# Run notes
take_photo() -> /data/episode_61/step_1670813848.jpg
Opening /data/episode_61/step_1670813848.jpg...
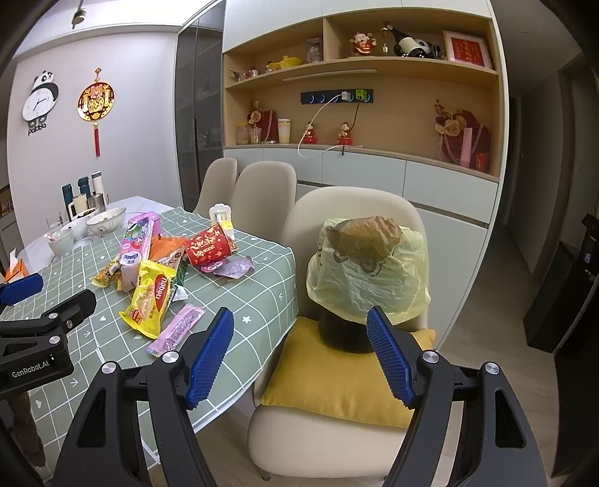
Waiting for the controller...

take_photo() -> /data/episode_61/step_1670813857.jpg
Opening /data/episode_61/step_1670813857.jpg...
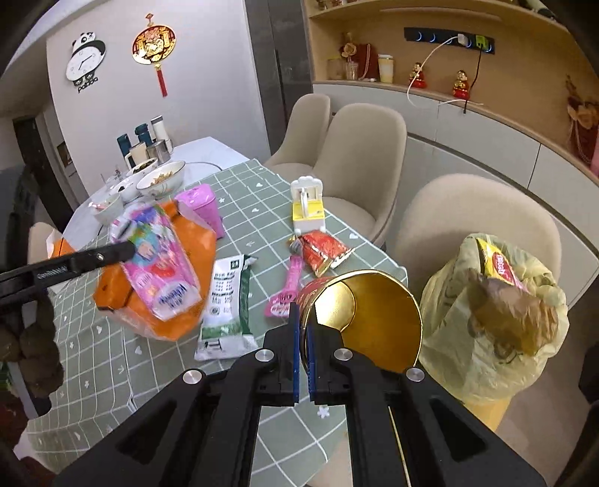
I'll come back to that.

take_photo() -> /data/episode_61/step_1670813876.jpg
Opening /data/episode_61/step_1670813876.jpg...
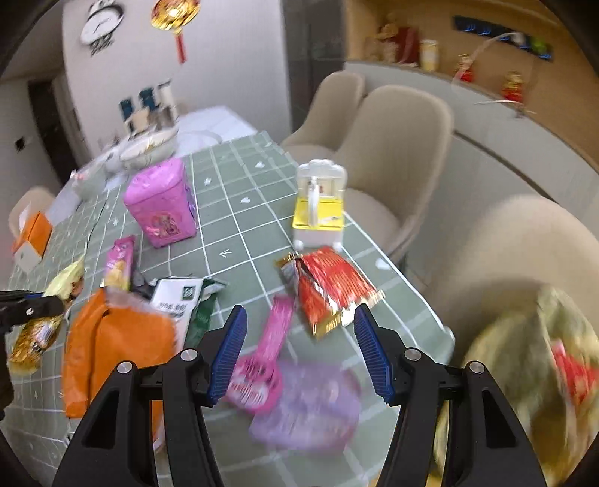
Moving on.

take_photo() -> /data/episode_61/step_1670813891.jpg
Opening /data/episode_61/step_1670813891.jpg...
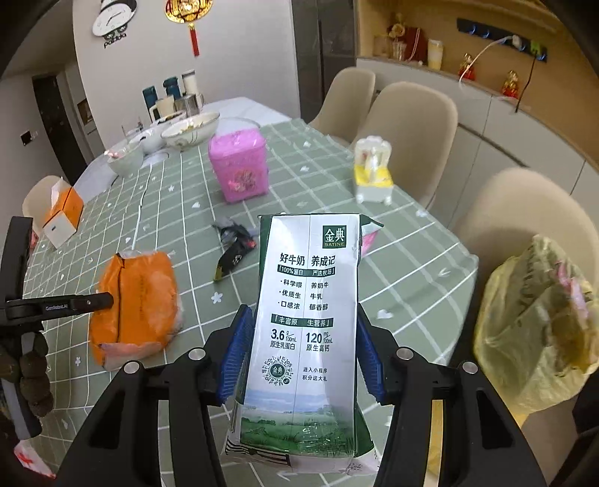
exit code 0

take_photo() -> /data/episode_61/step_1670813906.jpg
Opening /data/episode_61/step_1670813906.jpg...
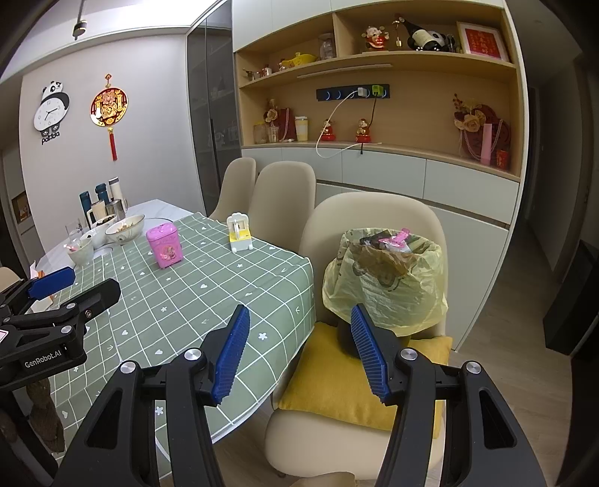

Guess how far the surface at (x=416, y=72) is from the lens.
0.817 m
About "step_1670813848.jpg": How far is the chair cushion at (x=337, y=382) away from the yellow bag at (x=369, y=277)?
0.257 m
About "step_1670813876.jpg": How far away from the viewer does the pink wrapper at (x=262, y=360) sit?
0.164 m
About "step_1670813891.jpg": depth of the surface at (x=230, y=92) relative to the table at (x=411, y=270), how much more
1.289 m
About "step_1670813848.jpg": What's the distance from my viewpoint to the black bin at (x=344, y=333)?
0.482 m
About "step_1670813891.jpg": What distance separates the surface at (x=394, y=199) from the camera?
0.332 m
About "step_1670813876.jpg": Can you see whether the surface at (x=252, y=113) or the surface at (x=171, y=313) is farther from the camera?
the surface at (x=252, y=113)
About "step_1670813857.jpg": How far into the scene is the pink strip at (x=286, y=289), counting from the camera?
0.305 m
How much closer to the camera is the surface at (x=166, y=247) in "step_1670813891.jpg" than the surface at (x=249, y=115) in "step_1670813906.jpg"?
1.155 m
